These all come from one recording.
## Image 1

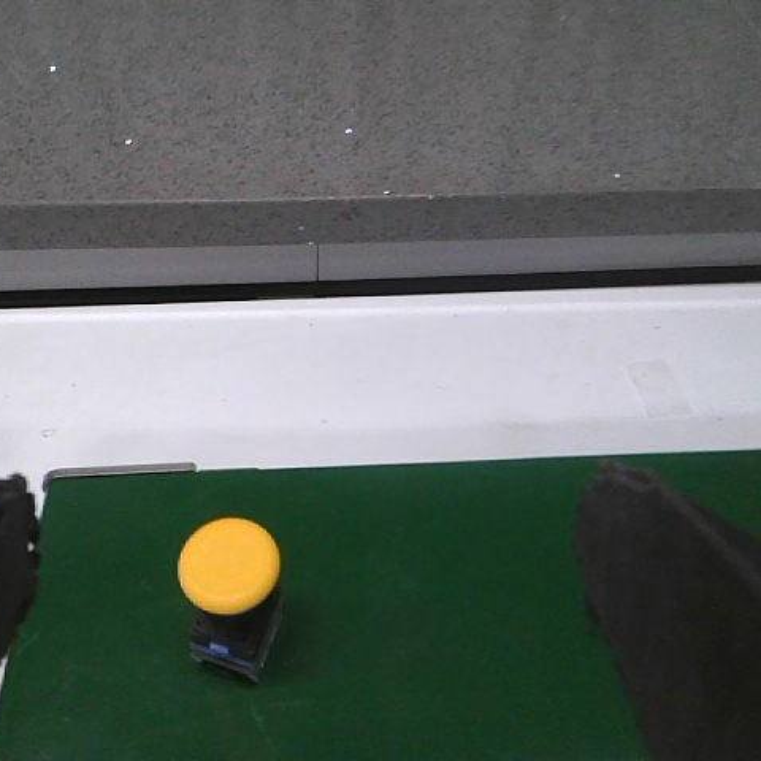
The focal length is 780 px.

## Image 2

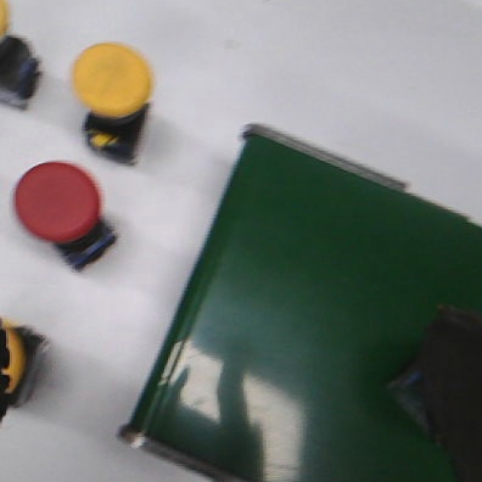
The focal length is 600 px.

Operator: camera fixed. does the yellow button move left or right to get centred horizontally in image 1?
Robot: right
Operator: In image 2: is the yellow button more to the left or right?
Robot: left
